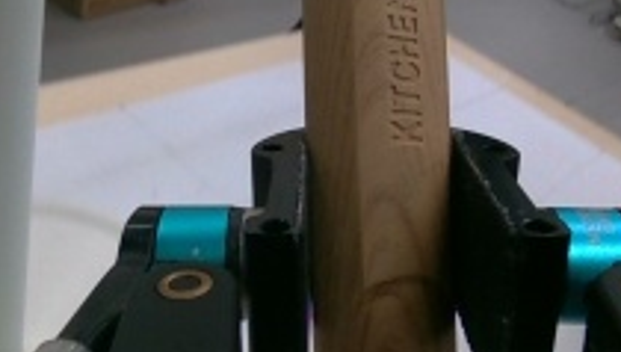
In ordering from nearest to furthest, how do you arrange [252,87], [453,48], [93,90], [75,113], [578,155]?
[75,113] < [93,90] < [252,87] < [578,155] < [453,48]

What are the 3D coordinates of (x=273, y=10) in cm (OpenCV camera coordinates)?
(-13.6, -61.2, 235.5)

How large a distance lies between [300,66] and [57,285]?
1.142 feet

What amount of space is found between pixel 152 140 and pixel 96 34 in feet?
5.023

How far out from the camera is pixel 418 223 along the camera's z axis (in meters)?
0.082

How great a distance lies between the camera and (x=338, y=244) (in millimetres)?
83

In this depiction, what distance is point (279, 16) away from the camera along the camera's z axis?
2.327 metres

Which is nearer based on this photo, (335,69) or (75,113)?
(335,69)

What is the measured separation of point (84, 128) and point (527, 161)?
39.1 centimetres

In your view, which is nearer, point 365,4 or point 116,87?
point 365,4

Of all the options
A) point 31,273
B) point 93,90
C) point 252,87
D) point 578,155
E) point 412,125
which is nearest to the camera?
point 412,125

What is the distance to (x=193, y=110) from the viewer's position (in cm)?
50.9

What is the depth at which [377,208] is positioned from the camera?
0.081 meters

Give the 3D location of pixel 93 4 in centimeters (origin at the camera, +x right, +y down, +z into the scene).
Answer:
(-64.4, -50.8, 188.9)

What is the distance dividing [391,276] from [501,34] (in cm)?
294.5

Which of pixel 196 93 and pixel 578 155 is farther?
pixel 578 155

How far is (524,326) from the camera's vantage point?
69 mm

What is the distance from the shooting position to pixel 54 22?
1849mm

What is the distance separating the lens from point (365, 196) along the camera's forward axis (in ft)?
0.266

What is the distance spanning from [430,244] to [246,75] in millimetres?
507

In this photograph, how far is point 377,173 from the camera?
8.1 cm

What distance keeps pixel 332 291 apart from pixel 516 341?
0.024 metres

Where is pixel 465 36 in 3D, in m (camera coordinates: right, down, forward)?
(0.658, -0.590, 2.698)
